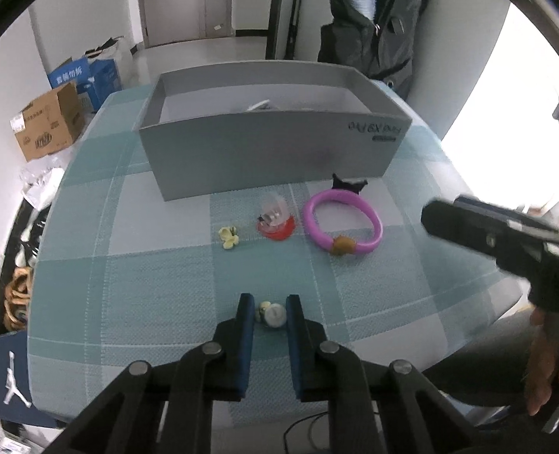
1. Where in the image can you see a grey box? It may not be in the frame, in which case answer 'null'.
[268, 156]
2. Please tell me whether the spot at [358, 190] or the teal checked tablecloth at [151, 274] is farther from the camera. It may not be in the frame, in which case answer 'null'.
Looks like the spot at [358, 190].
